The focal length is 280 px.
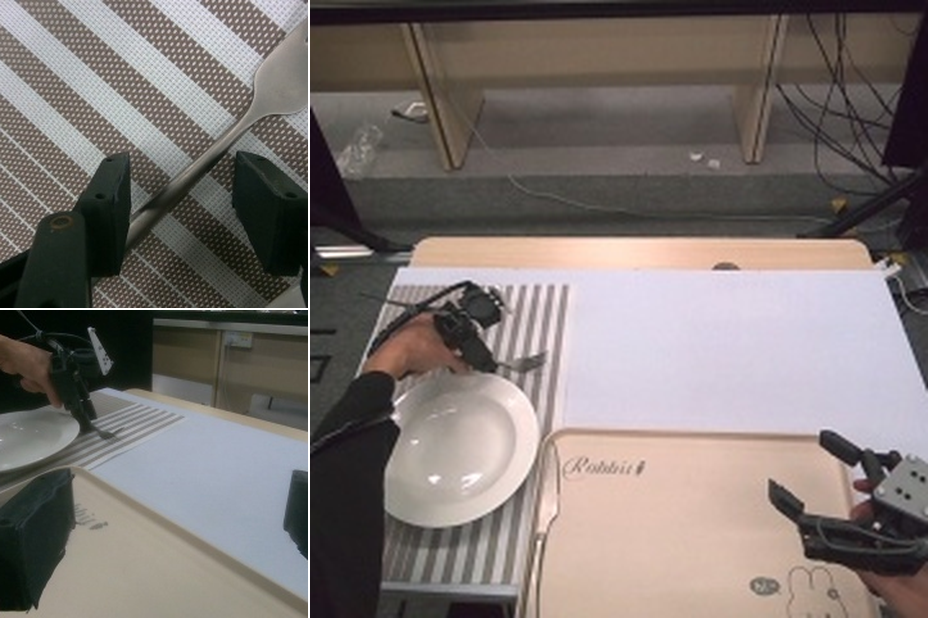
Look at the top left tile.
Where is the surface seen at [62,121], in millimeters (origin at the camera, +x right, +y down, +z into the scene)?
(-38, -14, 118)

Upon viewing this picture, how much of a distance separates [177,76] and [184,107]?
0.012 metres

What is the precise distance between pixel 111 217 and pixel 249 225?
0.042 m

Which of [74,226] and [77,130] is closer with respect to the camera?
[74,226]

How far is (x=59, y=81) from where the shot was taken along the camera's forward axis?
11.6 cm

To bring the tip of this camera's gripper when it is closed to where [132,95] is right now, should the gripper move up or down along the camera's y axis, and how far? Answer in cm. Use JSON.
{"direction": "up", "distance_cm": 3.1}

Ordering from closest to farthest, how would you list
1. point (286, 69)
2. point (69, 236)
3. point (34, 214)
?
point (69, 236) → point (286, 69) → point (34, 214)

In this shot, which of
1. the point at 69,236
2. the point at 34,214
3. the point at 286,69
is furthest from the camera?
the point at 34,214

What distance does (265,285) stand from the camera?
0.366 feet

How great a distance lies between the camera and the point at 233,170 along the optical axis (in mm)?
109

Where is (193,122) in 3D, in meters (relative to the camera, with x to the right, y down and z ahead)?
(0.015, -0.012, 0.109)

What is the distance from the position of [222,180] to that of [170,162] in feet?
0.072

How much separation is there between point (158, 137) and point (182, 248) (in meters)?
0.047

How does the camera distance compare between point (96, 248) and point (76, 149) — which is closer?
point (96, 248)

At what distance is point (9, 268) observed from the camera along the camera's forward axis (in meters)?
0.063

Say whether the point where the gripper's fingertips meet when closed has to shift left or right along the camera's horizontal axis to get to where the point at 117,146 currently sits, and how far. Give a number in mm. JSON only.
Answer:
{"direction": "left", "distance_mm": 27}

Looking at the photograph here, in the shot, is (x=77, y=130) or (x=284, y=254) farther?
(x=77, y=130)

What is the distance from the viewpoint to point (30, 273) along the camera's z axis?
1.98 inches

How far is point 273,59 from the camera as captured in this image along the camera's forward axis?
10.0cm

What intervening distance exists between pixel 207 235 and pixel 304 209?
5.4cm

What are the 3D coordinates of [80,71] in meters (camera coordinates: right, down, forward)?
(-0.030, -0.034, 0.114)

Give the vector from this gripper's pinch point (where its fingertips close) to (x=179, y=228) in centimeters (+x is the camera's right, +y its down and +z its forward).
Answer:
(-0.2, 2.3, 0.2)

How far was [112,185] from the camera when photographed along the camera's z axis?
0.247 feet

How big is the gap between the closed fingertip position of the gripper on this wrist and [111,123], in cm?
3.6

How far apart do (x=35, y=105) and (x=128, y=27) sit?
5.1 cm

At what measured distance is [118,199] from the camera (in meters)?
0.076

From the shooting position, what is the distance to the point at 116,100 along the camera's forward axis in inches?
4.44
